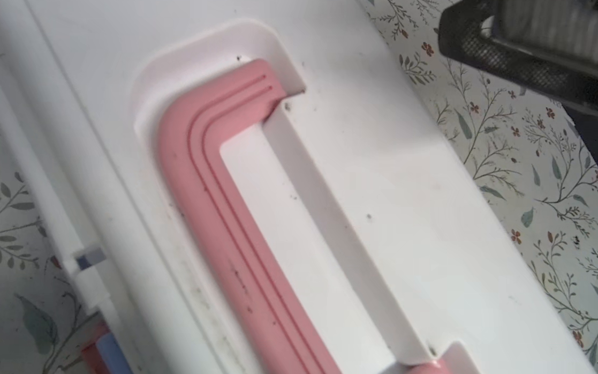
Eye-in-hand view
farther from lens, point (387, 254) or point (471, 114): Point (471, 114)
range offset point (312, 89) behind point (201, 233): 3.6 centimeters
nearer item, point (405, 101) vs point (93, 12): Point (93, 12)
